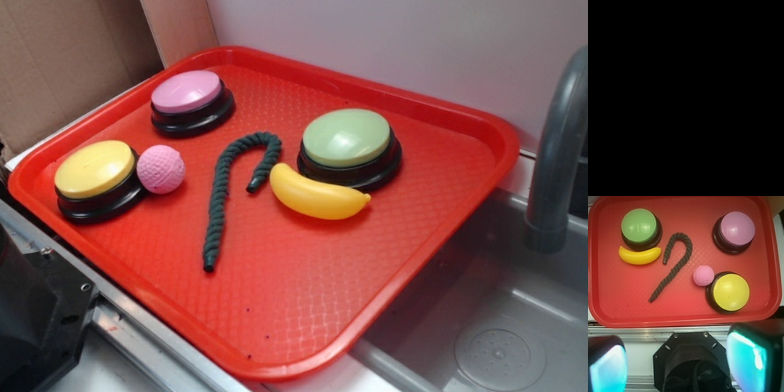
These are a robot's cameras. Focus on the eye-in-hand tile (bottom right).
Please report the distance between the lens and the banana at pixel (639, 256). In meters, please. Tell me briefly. The banana at pixel (639, 256) is at a depth of 0.258 m.
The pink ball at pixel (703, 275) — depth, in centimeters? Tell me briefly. The pink ball at pixel (703, 275) is at a depth of 25.7 cm.
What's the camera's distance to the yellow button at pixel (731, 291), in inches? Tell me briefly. The estimated depth of the yellow button at pixel (731, 291) from the camera is 10.2 in.
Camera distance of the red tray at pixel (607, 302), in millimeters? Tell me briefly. The red tray at pixel (607, 302) sits 275 mm from the camera.
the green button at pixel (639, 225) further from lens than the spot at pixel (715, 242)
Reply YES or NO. NO
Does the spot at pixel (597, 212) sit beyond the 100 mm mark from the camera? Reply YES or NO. YES
